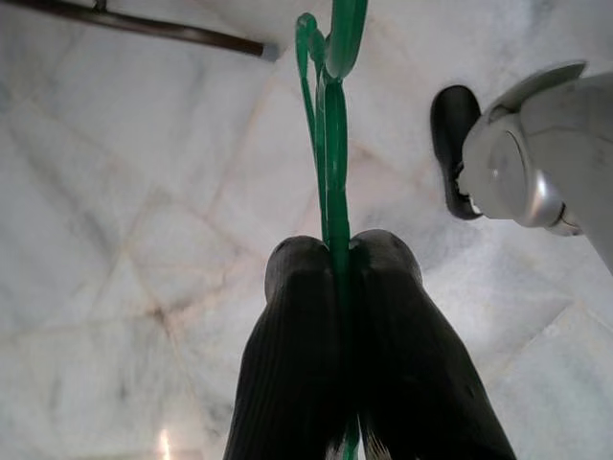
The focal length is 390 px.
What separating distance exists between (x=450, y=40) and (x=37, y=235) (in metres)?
0.824

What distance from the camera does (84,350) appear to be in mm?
803

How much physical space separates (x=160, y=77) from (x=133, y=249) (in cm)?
30.7

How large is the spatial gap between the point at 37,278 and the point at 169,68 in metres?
0.522

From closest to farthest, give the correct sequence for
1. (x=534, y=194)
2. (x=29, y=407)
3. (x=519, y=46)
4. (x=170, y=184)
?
(x=534, y=194)
(x=519, y=46)
(x=170, y=184)
(x=29, y=407)

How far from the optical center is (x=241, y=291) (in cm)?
68.9

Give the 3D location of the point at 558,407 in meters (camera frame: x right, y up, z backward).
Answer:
(0.412, -0.301, -0.641)

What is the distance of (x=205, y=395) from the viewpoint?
75.7cm

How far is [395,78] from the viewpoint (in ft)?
1.875

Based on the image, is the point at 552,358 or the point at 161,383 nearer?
the point at 552,358

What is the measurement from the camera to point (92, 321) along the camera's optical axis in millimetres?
781

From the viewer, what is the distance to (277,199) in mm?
642

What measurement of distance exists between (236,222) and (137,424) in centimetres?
50.7

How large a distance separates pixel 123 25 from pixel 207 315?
473 millimetres

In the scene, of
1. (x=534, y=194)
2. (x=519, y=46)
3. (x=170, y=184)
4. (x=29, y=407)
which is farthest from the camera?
(x=29, y=407)

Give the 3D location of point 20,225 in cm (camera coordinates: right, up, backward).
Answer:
(-58.2, -0.1, -78.4)

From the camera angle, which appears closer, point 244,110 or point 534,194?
point 534,194

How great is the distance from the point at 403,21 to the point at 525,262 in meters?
0.398

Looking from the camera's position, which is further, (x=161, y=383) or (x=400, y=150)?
(x=161, y=383)

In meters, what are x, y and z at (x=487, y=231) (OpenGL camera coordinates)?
(0.271, -0.009, -0.596)

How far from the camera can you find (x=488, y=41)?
1.774ft

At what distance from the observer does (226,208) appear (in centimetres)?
66.1

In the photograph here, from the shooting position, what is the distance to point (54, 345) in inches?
32.38
